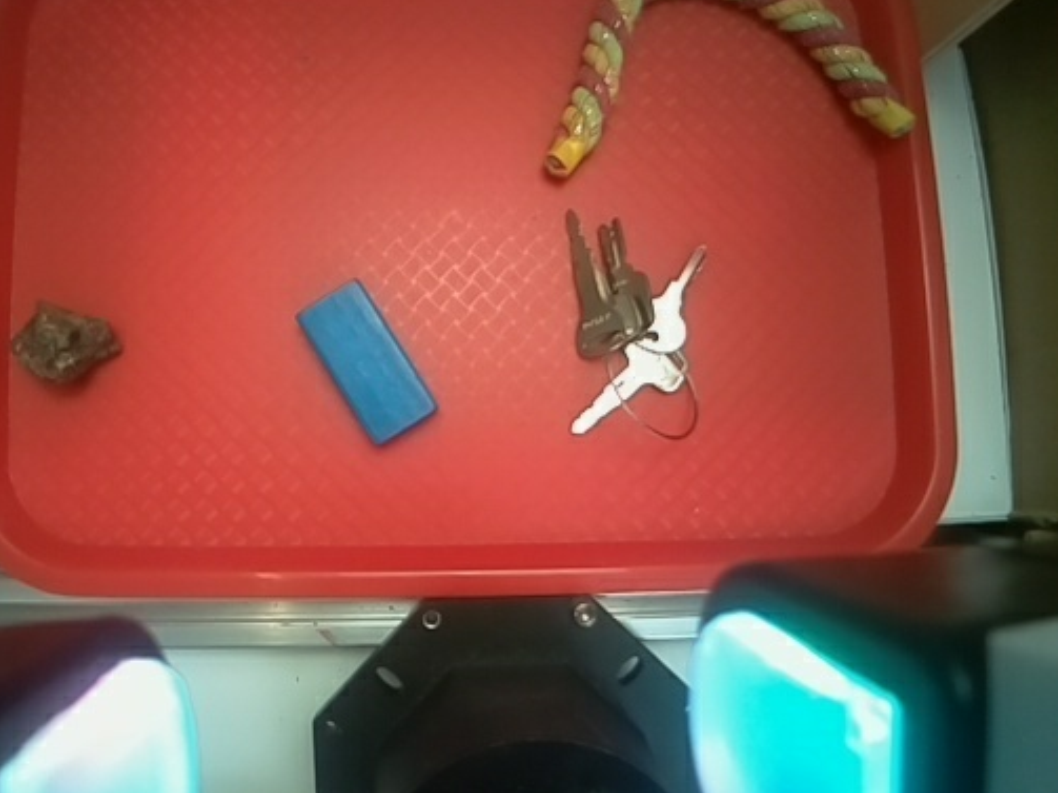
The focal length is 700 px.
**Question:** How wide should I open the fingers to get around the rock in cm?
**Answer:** 3.5

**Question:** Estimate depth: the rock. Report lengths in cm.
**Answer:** 26.1

